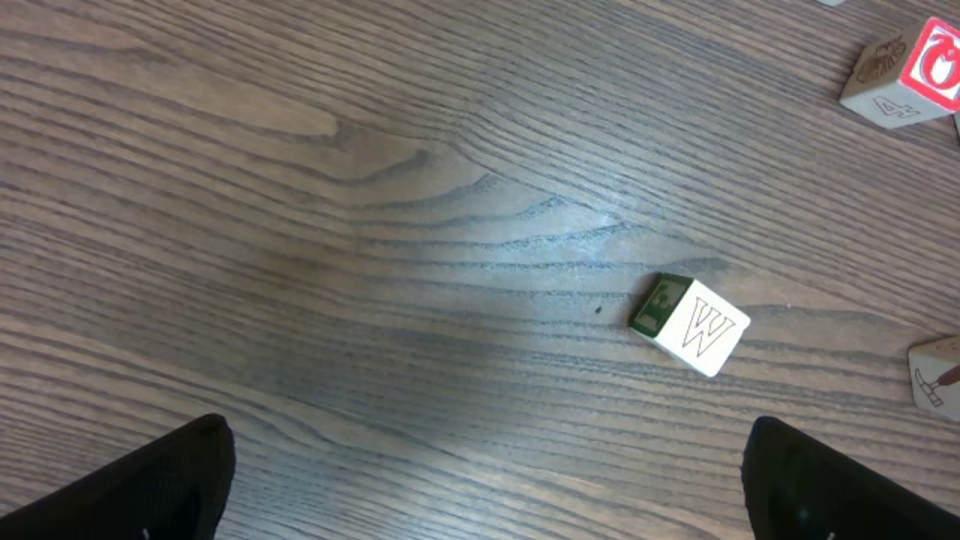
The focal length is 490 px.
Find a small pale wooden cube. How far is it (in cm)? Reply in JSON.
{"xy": [902, 92], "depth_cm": 20.0}
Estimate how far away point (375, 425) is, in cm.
21.6
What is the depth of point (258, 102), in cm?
20.4
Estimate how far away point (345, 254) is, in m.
0.211
